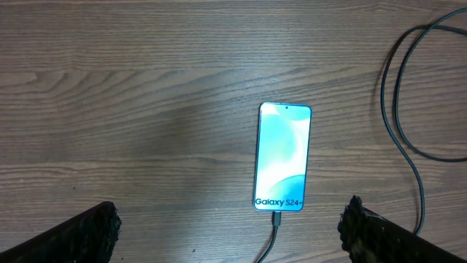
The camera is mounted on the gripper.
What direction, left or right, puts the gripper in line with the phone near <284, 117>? Right for the phone near <284, 117>.
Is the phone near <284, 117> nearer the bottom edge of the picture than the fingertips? No.
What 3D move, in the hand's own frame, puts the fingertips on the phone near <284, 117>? The gripper should go 2.9 inches right, 2.3 inches down and 9.6 inches forward.
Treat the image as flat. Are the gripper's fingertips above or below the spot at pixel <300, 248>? In the image, the gripper's fingertips are above the spot at pixel <300, 248>.
